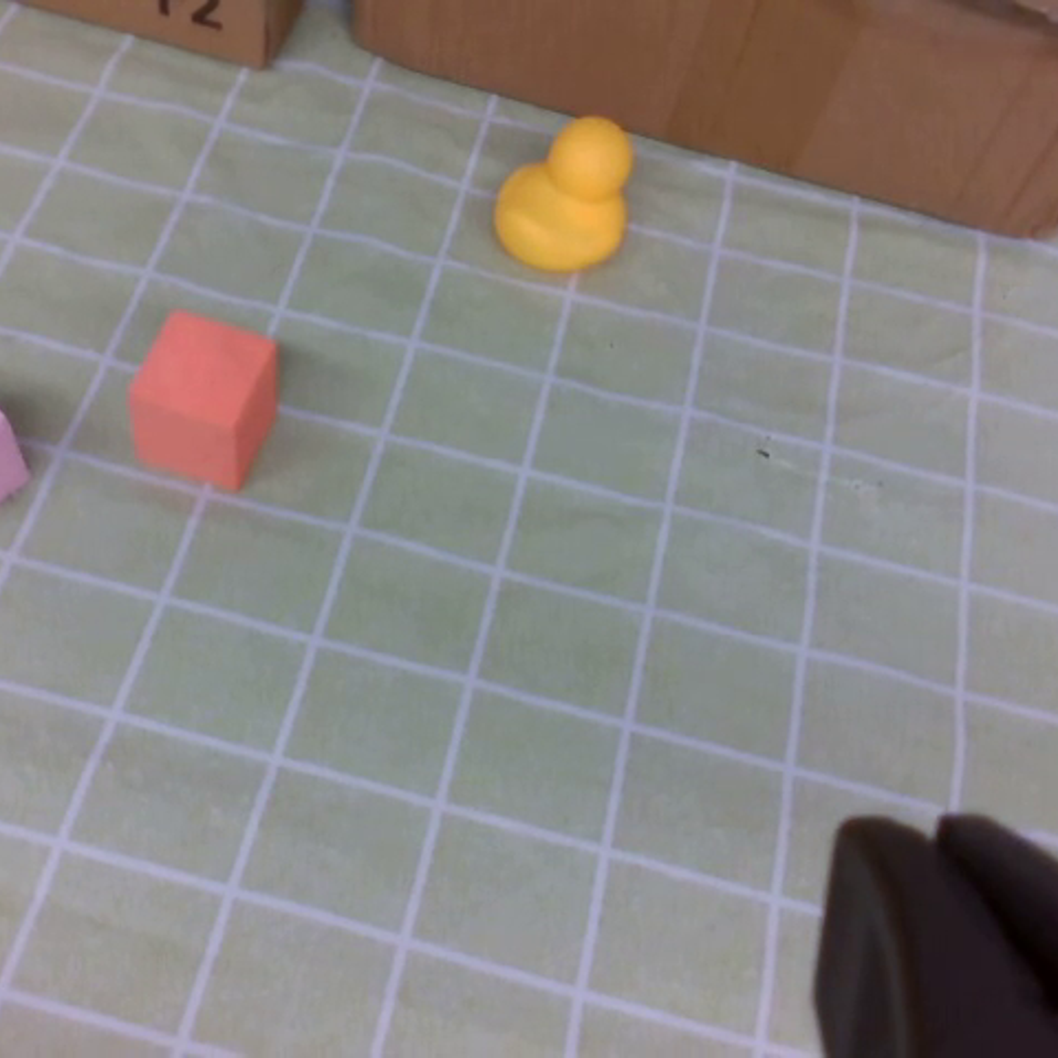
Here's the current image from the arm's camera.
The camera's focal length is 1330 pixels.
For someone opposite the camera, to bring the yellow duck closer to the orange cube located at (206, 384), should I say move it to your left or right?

right

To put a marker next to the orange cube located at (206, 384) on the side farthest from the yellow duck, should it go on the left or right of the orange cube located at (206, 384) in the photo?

left

